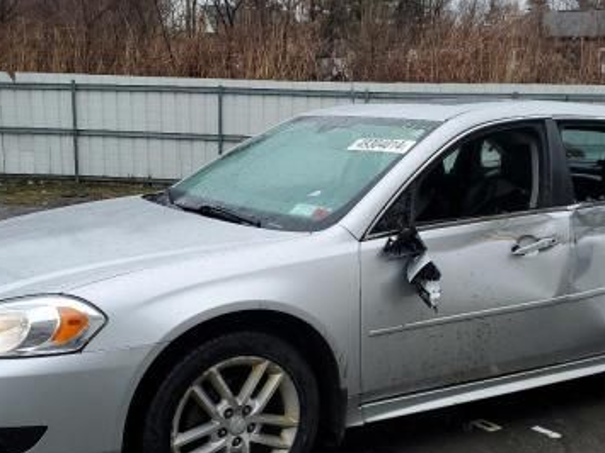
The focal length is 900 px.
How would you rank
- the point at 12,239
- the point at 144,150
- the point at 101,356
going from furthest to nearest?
1. the point at 144,150
2. the point at 12,239
3. the point at 101,356

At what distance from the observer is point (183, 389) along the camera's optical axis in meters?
3.20

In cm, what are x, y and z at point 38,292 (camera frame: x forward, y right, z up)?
(315, -91, -23)

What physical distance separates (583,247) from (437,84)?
12.7 m

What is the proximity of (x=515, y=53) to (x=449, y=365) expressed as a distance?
14.4m

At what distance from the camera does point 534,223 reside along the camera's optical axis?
13.4 feet

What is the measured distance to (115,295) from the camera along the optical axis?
3127mm

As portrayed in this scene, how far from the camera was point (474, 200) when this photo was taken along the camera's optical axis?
158 inches

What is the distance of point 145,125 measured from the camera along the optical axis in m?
16.0

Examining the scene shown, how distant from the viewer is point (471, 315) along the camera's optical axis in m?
3.85

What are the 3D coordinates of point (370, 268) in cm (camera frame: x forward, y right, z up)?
(360, 27, -17)

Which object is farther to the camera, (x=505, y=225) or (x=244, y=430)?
(x=505, y=225)

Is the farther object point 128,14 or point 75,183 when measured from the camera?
point 128,14

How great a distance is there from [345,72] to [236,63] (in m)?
2.14

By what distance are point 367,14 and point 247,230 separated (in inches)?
593

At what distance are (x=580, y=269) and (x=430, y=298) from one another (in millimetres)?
954

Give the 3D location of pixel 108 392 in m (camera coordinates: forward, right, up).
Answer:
(3.05, -0.66, -0.56)

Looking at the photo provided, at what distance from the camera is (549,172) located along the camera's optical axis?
4.23 m

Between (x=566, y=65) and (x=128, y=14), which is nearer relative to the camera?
(x=566, y=65)

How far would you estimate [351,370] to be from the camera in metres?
3.57

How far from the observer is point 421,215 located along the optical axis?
12.6 ft

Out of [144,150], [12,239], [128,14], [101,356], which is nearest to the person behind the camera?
[101,356]

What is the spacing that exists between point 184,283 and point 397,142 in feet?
4.29
